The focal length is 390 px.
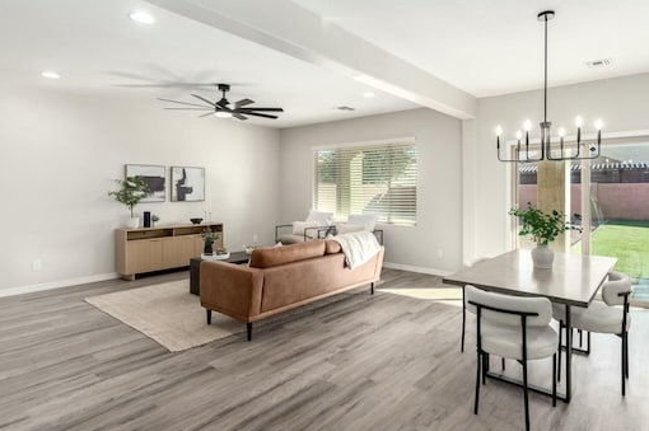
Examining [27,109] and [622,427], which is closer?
[622,427]

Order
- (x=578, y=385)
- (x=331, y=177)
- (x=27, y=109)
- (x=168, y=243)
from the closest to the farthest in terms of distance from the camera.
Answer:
(x=578, y=385) < (x=27, y=109) < (x=168, y=243) < (x=331, y=177)

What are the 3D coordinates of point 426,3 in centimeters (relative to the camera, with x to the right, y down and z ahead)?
(78, -161, 285)

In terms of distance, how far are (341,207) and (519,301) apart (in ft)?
18.9

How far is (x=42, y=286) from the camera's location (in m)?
5.86

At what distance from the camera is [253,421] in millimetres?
2474

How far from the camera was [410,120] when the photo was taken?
6.54 m

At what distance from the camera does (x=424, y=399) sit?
263cm

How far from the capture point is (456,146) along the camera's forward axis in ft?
19.6

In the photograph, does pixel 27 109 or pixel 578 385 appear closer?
pixel 578 385

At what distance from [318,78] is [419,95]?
4.21 feet

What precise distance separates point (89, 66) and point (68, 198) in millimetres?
2342

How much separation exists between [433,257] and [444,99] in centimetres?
267

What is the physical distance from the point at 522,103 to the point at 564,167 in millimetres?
1043

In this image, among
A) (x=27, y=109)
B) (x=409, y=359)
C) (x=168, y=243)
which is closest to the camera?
(x=409, y=359)

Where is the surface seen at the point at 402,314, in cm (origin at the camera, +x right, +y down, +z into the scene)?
(91, 113, 440)

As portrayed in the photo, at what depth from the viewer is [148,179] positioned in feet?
22.4

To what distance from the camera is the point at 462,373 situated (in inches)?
117

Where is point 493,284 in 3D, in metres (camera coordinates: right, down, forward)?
(1.15, 0.47, 2.57)

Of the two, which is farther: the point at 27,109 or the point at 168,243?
the point at 168,243

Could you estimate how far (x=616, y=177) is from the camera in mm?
4563

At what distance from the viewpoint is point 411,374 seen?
118 inches

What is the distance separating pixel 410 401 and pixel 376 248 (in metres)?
2.61
